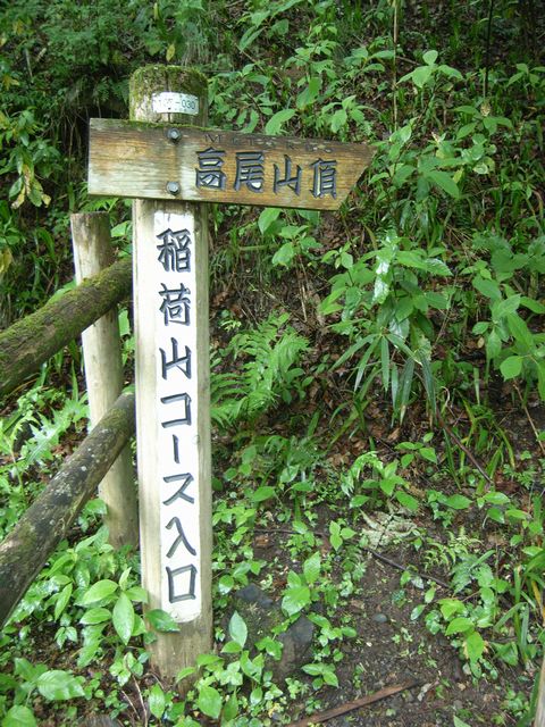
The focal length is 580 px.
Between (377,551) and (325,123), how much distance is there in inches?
109

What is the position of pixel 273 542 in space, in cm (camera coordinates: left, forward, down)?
(0, 291, 89)

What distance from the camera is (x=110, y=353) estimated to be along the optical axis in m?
2.73

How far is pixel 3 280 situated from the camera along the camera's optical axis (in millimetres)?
4352

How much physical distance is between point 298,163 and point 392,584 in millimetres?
1908

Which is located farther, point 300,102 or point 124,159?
point 300,102

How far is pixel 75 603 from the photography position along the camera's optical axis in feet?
7.52

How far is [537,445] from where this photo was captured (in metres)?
3.38

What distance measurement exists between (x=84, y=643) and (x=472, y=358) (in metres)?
2.77

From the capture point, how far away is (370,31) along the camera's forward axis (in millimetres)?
5348

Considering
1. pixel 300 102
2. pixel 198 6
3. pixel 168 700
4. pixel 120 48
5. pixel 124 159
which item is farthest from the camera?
pixel 120 48

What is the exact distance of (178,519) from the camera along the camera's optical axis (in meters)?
2.13

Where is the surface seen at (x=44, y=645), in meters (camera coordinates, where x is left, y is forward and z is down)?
(0.93, 2.39, 1.16)

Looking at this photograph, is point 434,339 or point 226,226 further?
point 226,226

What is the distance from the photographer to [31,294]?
14.5 feet

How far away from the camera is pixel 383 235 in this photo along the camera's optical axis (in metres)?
3.81

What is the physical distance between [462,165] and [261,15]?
1.56 meters

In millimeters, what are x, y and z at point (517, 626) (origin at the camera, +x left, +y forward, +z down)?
(-1013, 2416, 1089)

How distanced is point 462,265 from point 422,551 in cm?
172

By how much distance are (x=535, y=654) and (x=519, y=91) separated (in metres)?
4.41

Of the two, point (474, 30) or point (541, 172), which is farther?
point (474, 30)

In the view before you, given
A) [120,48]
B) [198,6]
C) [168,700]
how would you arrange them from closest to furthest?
[168,700] → [198,6] → [120,48]

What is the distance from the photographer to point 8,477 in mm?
3402
